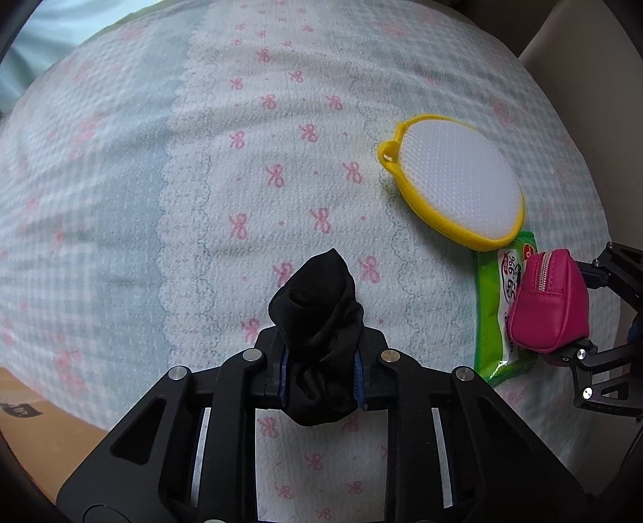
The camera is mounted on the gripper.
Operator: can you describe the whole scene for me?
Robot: a black two-jawed gripper holds a bunched black piece of fabric over a soft cloth printed with pink bows, lace and pale blue checks. to the right are a white oval scrubber with a yellow rim, a green packet and a small pink zip pouch, with part of another black gripper at the edge.
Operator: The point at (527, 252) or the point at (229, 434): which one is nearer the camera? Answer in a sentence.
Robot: It's the point at (229, 434).
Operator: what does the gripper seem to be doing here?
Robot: it seems to be picking up or placing a bunched piece of black fabric on the patterned cloth.
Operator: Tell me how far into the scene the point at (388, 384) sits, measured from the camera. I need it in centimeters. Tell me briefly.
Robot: 7.0 centimeters from the camera.
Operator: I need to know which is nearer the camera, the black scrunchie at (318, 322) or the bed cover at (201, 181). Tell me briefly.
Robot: The black scrunchie, I think.
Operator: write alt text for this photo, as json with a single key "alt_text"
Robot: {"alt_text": "a black gripper holding bunched black fabric above a pastel cloth with pink bows, next to a yellow-rimmed white scrubber, a green packet and a small pink zip pouch"}
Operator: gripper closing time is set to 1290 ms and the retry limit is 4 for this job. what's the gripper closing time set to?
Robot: the gripper closing time is set to 1290 ms.
